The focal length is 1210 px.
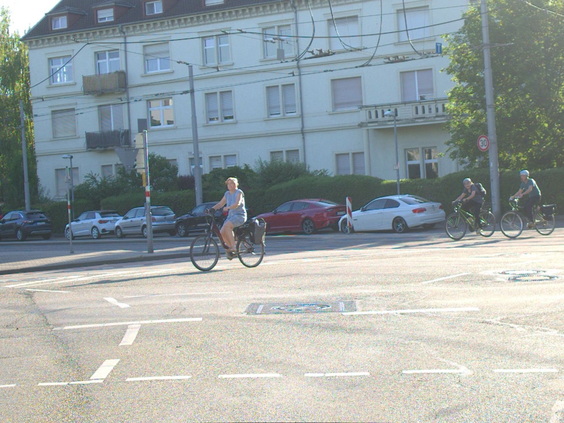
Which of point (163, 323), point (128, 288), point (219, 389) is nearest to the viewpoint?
point (219, 389)

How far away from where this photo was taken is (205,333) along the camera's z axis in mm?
12168

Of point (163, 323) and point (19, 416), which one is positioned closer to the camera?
point (19, 416)

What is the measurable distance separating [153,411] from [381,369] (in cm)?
218

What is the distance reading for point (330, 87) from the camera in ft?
233

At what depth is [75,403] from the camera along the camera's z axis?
342 inches

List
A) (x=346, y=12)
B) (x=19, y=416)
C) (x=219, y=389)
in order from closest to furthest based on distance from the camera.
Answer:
(x=19, y=416) < (x=219, y=389) < (x=346, y=12)

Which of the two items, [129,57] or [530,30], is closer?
[530,30]

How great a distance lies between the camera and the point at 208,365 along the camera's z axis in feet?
33.2

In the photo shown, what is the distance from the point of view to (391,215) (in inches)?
1787

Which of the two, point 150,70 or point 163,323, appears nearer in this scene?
point 163,323

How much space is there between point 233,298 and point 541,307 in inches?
161

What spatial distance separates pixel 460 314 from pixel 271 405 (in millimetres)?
5246

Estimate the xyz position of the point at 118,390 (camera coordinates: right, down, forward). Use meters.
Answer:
(-1.22, 1.33, 9.02)

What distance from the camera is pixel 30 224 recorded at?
6649 centimetres

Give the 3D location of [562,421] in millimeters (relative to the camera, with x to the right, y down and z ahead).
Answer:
(1770, 1316, 7630)

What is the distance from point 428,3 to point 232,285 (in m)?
52.1

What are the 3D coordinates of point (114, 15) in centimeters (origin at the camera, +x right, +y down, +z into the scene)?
(-1098, -1275, 7913)

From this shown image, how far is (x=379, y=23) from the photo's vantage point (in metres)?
69.4

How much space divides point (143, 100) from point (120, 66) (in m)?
3.01

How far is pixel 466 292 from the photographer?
1546cm

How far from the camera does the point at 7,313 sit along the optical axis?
15132 millimetres

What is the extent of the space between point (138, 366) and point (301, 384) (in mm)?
1794
